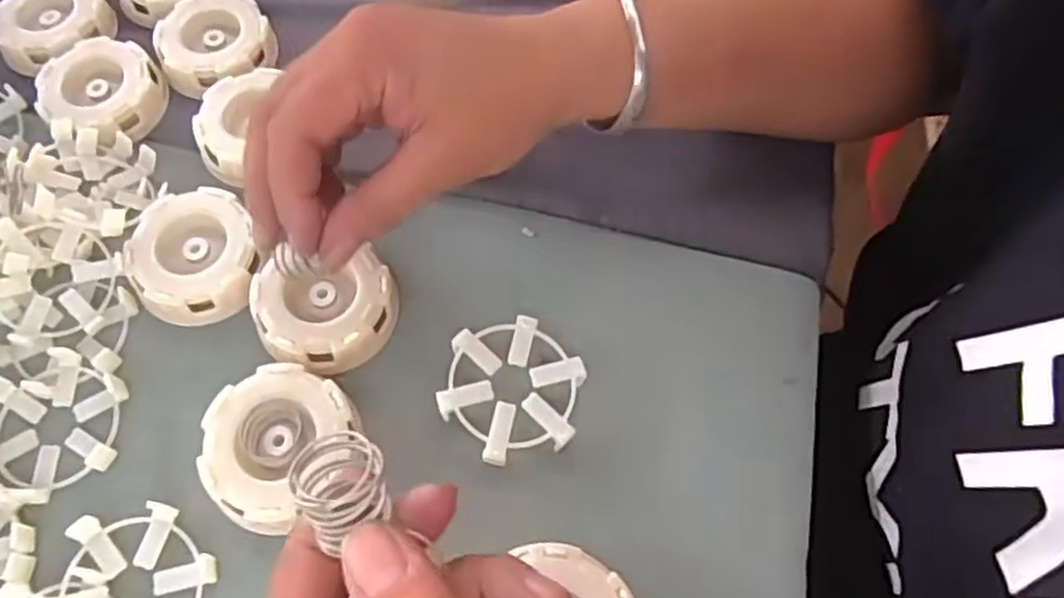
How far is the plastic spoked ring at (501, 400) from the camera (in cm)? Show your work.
Opposite edges: (436, 391), (579, 390)
Actual size ≈ 6.0 cm
Size in the image = √((579 − 436)² + (391 − 390)²) = 143 px
Focal length ≈ 730 px
Distance = focal length × actual size ÷ size in the image = 730 × 6.0 ÷ 143 = 30.6 cm
